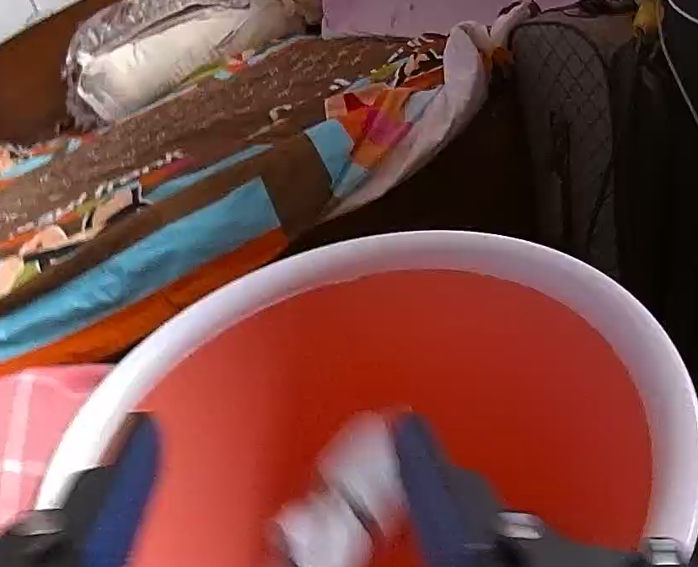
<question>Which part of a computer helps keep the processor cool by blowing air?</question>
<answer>The fan</answer>
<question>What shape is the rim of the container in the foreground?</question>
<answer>The rim is rounded, like a circle or an oval.</answer>
<question>How far does pixel (420, 294) lie from the point of view of this shot? Roughly is fine.</question>
<answer>around 0.29 m</answer>
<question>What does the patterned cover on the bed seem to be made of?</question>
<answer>Fabric</answer>
<question>I'd like to know which is nearer the camera: the orange bin near (444, 368) or pixel (586, 325).</question>
<answer>pixel (586, 325)</answer>
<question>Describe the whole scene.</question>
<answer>A gripper is reaching over a container with a red inside and a white rim, and something whitish and blurry is between its fingers. Behind it is a bed with a brown, blue and orange patterned cover, with a pale bundle in clear plastic on top. A dark, upright object with a criss-cross pattern stands to the right.</answer>
<question>0.15 m: is pixel (308, 283) farther than that from the camera?</question>
<answer>yes</answer>
